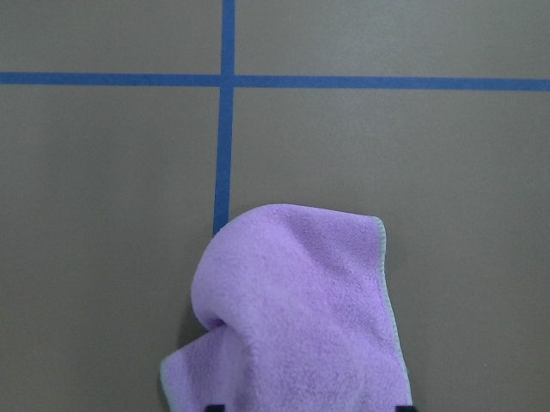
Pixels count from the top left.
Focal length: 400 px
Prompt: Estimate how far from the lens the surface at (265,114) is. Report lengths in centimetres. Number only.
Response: 28.3

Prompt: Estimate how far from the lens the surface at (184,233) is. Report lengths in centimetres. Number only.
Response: 25.9

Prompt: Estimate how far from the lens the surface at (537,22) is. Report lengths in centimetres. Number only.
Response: 30.9

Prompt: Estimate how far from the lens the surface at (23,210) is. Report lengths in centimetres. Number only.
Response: 26.0

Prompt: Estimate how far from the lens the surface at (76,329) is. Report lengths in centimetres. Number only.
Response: 24.2

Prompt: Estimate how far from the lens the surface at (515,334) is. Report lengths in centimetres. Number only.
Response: 24.8

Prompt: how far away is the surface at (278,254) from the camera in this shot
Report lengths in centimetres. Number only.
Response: 22.7

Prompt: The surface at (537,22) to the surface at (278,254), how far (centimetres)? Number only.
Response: 27.8

